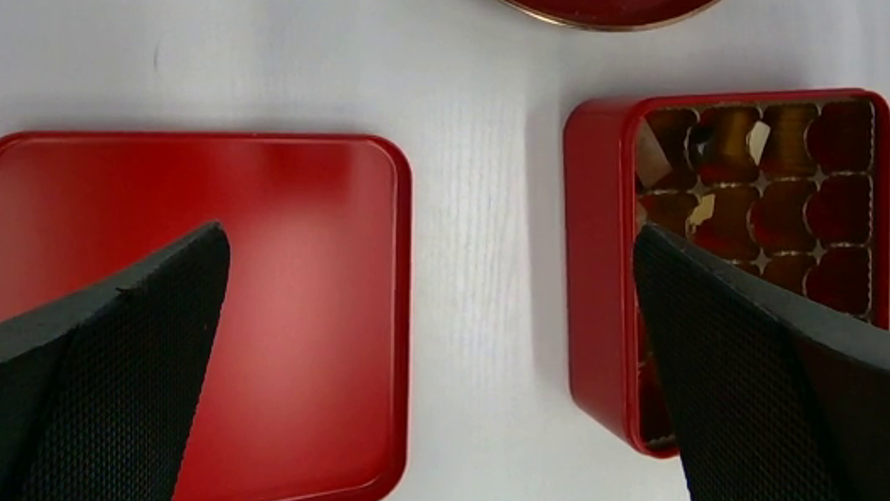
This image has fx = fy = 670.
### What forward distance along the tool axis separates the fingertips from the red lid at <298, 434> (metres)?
That'd be 0.022 metres.

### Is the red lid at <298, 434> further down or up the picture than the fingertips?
The red lid at <298, 434> is further down in the picture.

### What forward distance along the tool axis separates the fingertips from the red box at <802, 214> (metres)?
That'd be 0.133 metres.

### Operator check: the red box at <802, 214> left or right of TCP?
right

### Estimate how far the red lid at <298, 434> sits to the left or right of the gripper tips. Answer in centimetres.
Something like 6.8 centimetres left.

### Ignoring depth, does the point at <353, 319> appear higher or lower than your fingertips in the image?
The point at <353, 319> is lower in the image.

